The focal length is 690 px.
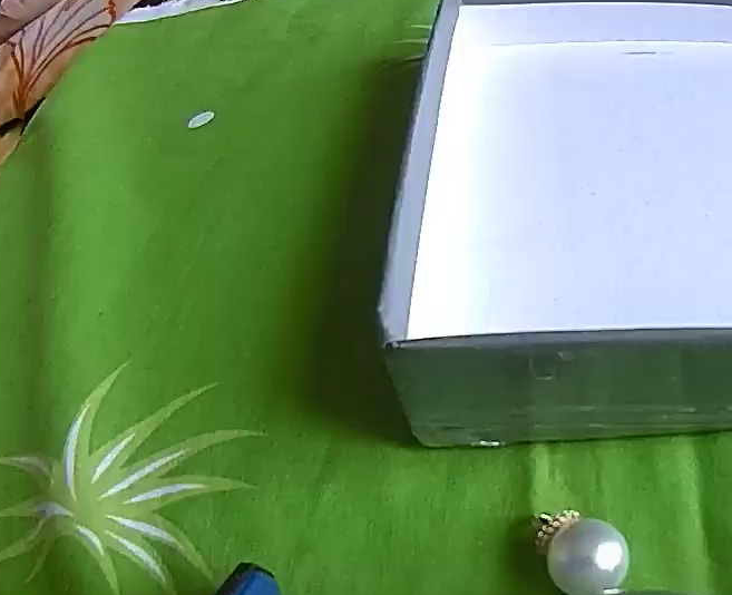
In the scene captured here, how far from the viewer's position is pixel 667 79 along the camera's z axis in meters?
0.201

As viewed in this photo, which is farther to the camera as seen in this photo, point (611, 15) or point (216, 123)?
point (216, 123)

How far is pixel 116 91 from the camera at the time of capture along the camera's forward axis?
28.9 cm

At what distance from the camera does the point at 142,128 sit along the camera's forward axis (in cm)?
25.7

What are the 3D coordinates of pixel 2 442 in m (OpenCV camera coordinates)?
(-0.098, 0.033, 0.160)

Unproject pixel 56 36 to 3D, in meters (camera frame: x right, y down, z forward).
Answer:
(-0.380, -0.303, 0.708)

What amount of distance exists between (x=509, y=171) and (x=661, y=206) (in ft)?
0.138

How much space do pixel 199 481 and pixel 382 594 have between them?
4.8cm

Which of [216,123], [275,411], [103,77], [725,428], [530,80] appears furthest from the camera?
[103,77]

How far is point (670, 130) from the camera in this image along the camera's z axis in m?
0.182

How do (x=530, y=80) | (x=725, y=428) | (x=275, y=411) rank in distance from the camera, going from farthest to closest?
(x=530, y=80)
(x=275, y=411)
(x=725, y=428)

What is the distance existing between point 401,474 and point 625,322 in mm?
57

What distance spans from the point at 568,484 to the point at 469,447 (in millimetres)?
21

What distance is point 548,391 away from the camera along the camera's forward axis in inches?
4.36

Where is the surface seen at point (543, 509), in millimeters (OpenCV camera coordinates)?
(31, 38, 116)

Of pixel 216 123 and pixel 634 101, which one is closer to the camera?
pixel 634 101

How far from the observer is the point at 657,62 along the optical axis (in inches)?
8.22

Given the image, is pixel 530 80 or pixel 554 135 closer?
pixel 554 135

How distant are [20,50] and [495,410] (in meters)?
0.831

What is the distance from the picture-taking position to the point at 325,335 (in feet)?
0.519

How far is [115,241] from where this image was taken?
0.202 m

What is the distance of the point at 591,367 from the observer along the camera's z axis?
0.104 m
